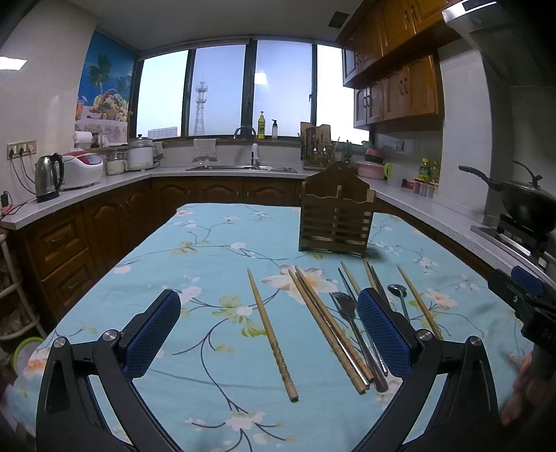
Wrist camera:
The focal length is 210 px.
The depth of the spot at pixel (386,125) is one hundred thirty-six centimetres.
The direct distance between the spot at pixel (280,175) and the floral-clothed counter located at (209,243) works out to one hundred four centimetres.
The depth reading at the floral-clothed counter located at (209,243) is forty-four centimetres.
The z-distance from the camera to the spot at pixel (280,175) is one hundred thirty-eight centimetres.
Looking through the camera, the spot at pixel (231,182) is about one hundred forty-one centimetres away.
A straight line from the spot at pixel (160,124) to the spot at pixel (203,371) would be two hundred thirty-nine centimetres long.
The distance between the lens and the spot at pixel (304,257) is forty centimetres.
